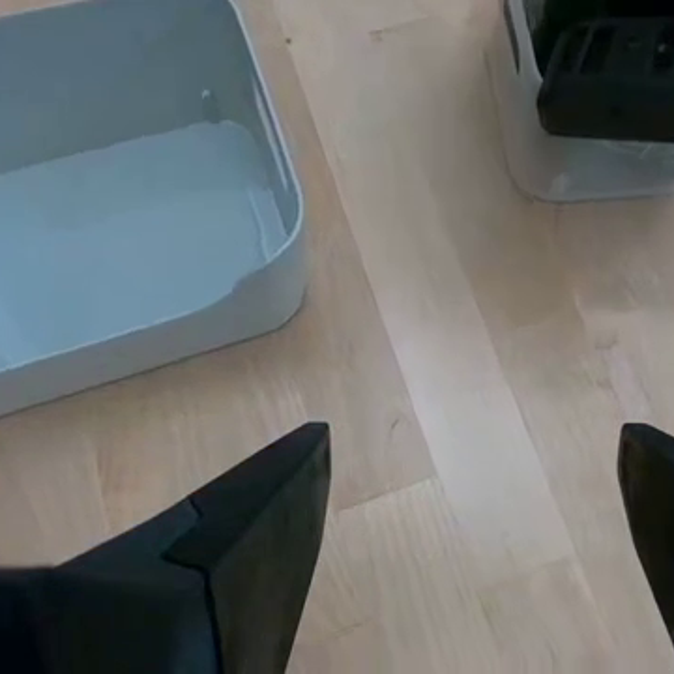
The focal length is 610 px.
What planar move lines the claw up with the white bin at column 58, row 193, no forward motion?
left by 19.2cm, up by 1.8cm

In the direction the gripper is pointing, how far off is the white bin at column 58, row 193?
21.2cm

